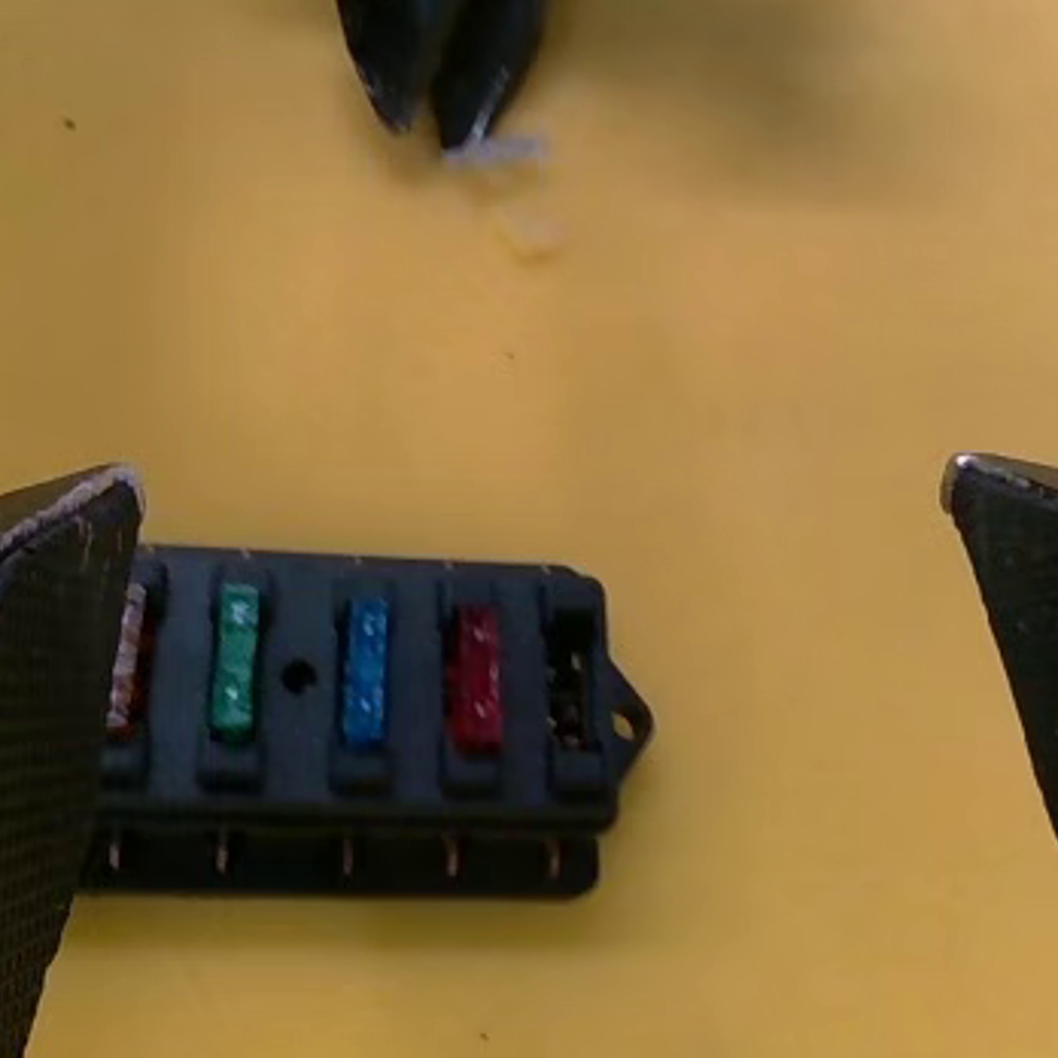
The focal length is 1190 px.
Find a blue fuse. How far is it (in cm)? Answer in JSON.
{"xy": [369, 621], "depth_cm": 17.1}
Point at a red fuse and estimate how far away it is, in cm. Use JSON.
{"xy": [478, 627], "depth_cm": 17.3}
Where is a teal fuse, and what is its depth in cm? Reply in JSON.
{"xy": [235, 667], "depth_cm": 16.6}
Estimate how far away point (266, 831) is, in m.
0.166
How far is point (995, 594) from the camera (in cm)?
9.8
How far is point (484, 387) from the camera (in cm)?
22.3
